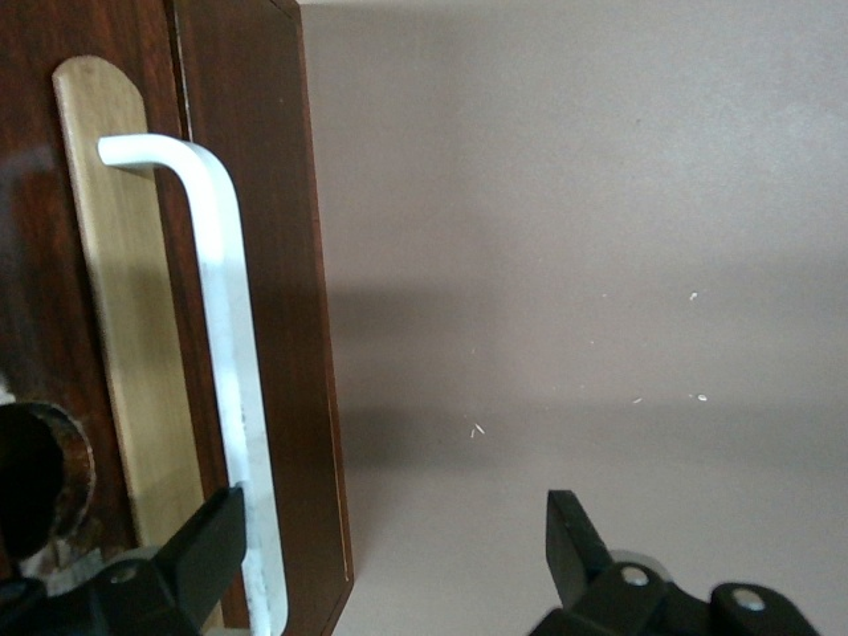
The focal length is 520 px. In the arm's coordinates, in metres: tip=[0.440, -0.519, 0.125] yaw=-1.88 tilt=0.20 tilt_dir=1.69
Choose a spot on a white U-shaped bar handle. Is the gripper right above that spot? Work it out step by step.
White U-shaped bar handle: pixel (204, 178)
Spot straight below the gripper: (453, 391)
Gap right in the image ≈ -0.043 m
Gap up in the image ≈ 0.105 m
Image right, in the arm's axes = (cos(yaw), sin(yaw)) = (cos(-1.88), sin(-1.88)) = (-0.304, -0.953)
Image up, in the arm's axes = (-sin(yaw), cos(yaw)) = (0.953, -0.304)
Move = gap right × image right + gap up × image up = -0.043 × (-0.304, -0.953) + 0.105 × (0.953, -0.304) = (0.113, 0.009) m
New position = tip + move = (0.440, -0.519) + (0.113, 0.009) = (0.553, -0.510) m
Distance to move = √(0.113² + 0.009²) = 0.113 m
Lined up (within 0.02 m)? 0.113 ≥ 0.02, so no
